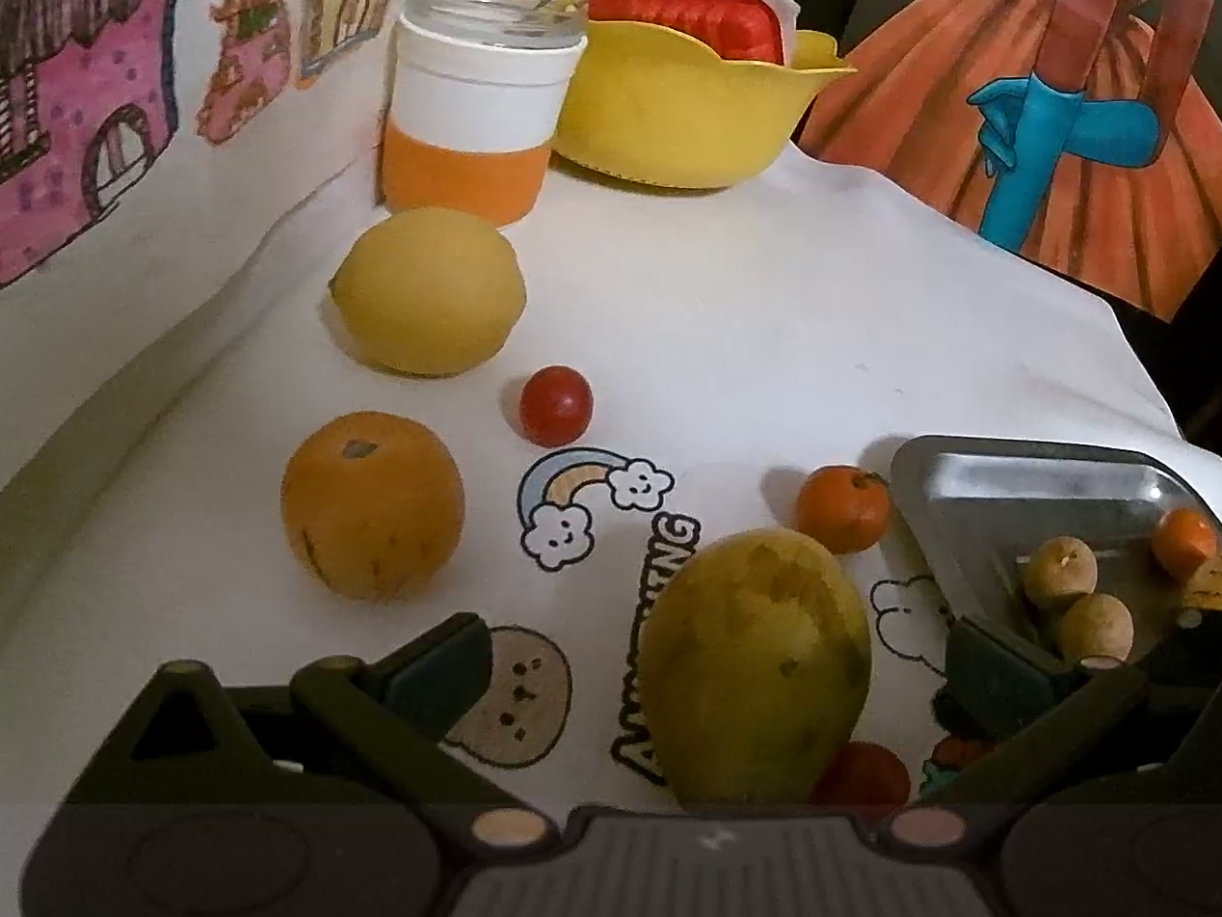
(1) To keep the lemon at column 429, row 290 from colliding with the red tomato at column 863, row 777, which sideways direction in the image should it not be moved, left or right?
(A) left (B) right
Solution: (B) right
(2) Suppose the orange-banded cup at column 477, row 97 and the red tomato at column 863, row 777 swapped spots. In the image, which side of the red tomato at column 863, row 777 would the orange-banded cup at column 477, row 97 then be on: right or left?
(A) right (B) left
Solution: (A) right
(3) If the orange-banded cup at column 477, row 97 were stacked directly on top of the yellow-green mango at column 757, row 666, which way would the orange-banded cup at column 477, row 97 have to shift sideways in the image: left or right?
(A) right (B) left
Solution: (A) right
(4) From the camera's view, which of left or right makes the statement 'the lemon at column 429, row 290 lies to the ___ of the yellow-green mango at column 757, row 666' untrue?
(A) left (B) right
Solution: (B) right
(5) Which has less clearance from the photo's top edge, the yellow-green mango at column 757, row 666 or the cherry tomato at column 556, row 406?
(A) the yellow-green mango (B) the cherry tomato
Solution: (B) the cherry tomato
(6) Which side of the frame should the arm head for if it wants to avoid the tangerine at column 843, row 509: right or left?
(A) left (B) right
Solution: (A) left
